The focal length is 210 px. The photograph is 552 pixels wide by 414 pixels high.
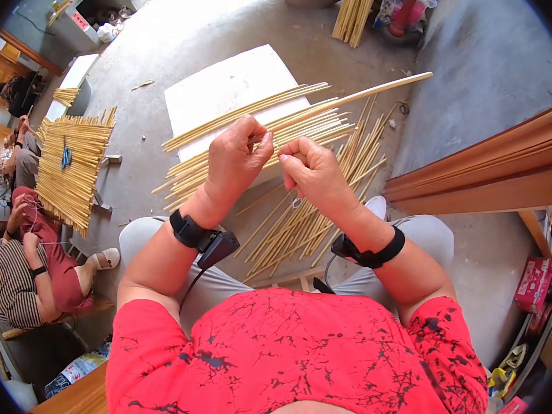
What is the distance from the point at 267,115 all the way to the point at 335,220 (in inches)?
16.37

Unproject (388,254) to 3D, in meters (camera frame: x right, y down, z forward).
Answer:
(0.150, 0.064, 0.249)

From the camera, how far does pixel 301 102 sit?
1.831ft

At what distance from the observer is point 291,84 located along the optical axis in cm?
56.1

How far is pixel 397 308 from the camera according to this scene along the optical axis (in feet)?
0.95

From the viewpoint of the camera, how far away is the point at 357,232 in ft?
0.83

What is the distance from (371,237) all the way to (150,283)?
0.31 m

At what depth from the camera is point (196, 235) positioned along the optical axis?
27.9cm

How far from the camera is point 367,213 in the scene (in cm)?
25.1

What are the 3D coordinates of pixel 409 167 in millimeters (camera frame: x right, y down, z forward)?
(467, -137, 625)

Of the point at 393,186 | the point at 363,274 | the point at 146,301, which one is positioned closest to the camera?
the point at 146,301

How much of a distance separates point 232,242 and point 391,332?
0.805 ft

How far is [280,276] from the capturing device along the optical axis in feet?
2.49

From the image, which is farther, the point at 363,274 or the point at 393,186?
the point at 393,186

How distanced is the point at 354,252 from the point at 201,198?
229 mm

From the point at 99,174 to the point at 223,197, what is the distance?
1022 mm

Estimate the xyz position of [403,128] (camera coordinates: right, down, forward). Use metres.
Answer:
(0.578, -0.353, 0.784)

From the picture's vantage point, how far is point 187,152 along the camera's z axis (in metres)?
0.57

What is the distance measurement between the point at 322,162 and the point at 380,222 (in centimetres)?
10.8

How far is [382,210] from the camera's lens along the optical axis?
0.72 meters

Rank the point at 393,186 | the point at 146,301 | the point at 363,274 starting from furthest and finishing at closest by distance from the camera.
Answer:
the point at 393,186, the point at 363,274, the point at 146,301

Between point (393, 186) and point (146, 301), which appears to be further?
point (393, 186)
